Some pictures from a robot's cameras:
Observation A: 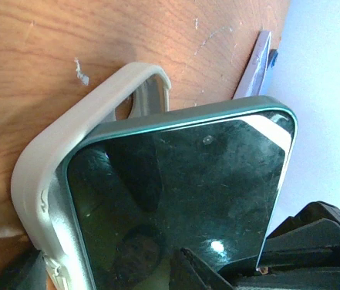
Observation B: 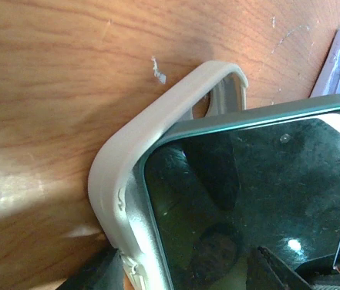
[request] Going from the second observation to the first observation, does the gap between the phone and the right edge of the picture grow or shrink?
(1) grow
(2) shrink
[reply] 1
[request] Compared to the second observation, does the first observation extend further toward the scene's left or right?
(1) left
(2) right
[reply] 2
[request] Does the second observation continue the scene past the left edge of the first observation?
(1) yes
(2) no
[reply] 1
